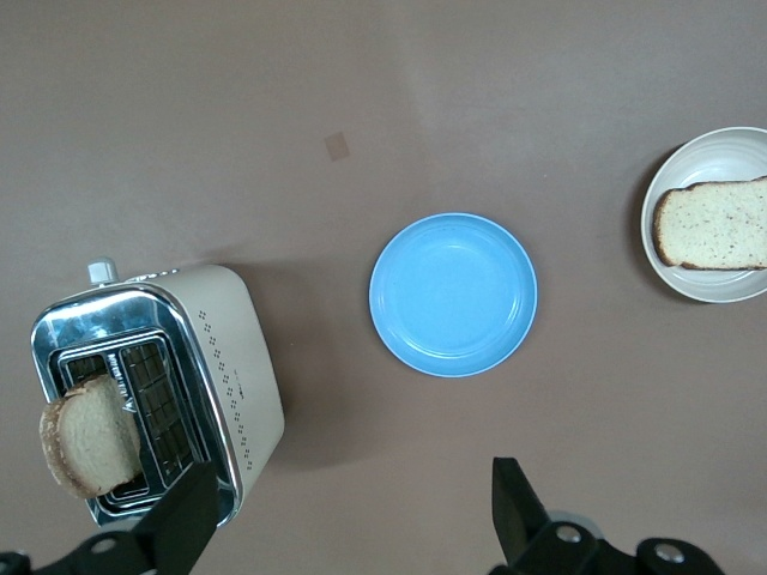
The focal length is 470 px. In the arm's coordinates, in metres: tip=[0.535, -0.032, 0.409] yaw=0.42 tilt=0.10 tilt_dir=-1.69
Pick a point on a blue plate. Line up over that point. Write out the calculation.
Blue plate: at (453, 288)
Where the gripper would land: (396, 285)
Offset right in the image ≈ 0.070 m
Offset up in the image ≈ -0.005 m
Image right, in the arm's axes = (cos(yaw), sin(yaw)) = (cos(0.42), sin(0.42)) = (0.913, 0.408)
Image up, in the arm's axes = (-sin(yaw), cos(yaw)) = (-0.408, 0.913)
Move = offset right × image right + offset up × image up = 0.070 × (0.913, 0.408) + (-0.005) × (-0.408, 0.913) = (0.066, 0.024) m
New position = tip + move = (0.535, -0.032) + (0.066, 0.024) = (0.601, -0.008) m
Length of the move = √(0.066² + 0.024²) = 0.070 m
Lined up before moving (within 0.02 m)? 0.070 ≥ 0.02, so no
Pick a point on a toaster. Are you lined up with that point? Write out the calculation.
Toaster: at (174, 334)
Where the gripper would land: (396, 285)
Offset right in the image ≈ -0.189 m
Offset up in the image ≈ -0.013 m
Image right, in the arm's axes = (cos(yaw), sin(yaw)) = (cos(0.42), sin(0.42)) = (0.913, 0.408)
Image up, in the arm's axes = (-sin(yaw), cos(yaw)) = (-0.408, 0.913)
Move = offset right × image right + offset up × image up = -0.189 × (0.913, 0.408) + (-0.013) × (-0.408, 0.913) = (-0.167, -0.089) m
New position = tip + move = (0.535, -0.032) + (-0.167, -0.089) = (0.368, -0.121) m
Length of the move = √((-0.167)² + (-0.089)²) = 0.189 m
Lined up (within 0.02 m)? 0.189 ≥ 0.02, so no
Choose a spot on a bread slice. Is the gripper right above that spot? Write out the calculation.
Bread slice: at (91, 443)
Where the gripper would land: (396, 285)
Offset right in the image ≈ -0.260 m
Offset up in the image ≈ -0.103 m
Image right, in the arm's axes = (cos(yaw), sin(yaw)) = (cos(0.42), sin(0.42)) = (0.913, 0.408)
Image up, in the arm's axes = (-sin(yaw), cos(yaw)) = (-0.408, 0.913)
Move = offset right × image right + offset up × image up = -0.260 × (0.913, 0.408) + (-0.103) × (-0.408, 0.913) = (-0.195, -0.200) m
New position = tip + move = (0.535, -0.032) + (-0.195, -0.200) = (0.340, -0.232) m
Length of the move = √((-0.195)² + (-0.200)²) = 0.279 m
Lined up (within 0.02 m)? 0.279 ≥ 0.02, so no
